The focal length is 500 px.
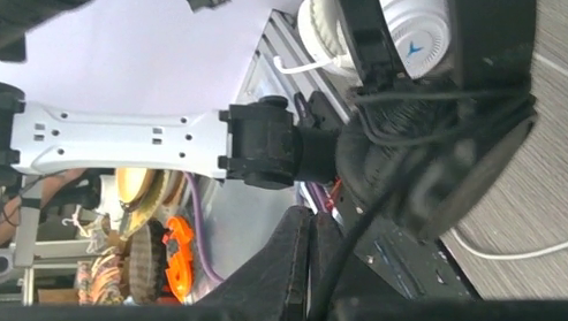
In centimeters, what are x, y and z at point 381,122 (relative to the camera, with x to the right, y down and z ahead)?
(3.8, -1.5, 19.2)

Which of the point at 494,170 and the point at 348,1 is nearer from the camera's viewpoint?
the point at 494,170

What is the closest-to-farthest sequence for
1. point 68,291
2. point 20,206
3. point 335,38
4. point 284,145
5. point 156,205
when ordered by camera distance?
1. point 335,38
2. point 284,145
3. point 20,206
4. point 156,205
5. point 68,291

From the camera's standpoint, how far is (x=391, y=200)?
19.2cm

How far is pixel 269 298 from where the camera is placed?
8.0cm

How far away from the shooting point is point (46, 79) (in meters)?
0.748

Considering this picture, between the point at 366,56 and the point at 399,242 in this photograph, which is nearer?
the point at 366,56

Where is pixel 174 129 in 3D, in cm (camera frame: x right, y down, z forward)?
(-10.4, -3.0, 49.0)

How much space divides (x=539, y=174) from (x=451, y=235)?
0.326 feet

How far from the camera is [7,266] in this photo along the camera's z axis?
2.750 ft

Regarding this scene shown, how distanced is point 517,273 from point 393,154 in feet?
0.798

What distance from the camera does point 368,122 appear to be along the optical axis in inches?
7.88

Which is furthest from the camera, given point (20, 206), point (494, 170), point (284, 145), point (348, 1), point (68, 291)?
point (68, 291)

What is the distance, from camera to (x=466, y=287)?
41.2 cm

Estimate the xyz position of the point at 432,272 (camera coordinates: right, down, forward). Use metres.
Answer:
(0.136, 0.102, 0.446)

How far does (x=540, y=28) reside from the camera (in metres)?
0.370

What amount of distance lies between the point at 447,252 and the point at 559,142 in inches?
5.51

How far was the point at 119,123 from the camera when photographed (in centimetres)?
48.6

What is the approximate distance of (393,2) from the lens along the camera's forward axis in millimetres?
399

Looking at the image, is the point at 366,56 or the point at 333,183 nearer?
the point at 366,56

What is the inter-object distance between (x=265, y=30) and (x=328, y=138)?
0.320 m

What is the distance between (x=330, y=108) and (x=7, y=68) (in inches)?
17.97

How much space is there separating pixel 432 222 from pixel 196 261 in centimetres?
79.5
